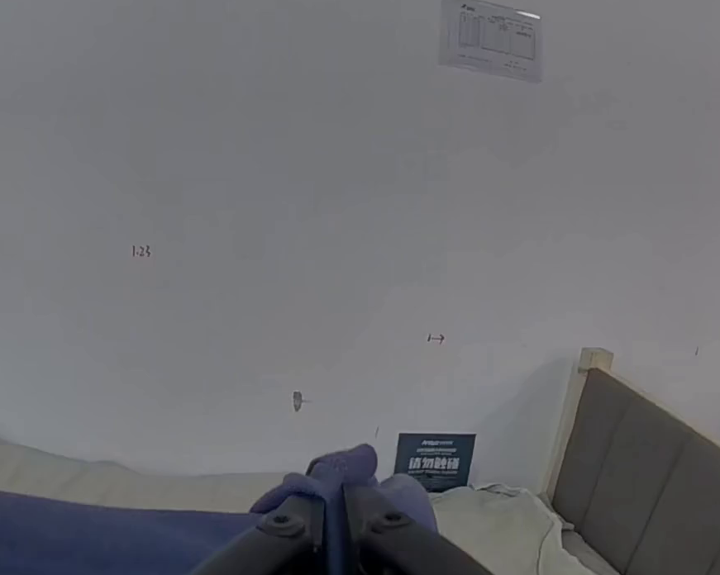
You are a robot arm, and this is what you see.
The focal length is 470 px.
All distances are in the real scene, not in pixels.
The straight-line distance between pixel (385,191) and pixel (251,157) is 10 in.
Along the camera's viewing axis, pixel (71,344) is 35 in out.
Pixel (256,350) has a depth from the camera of 36 in.
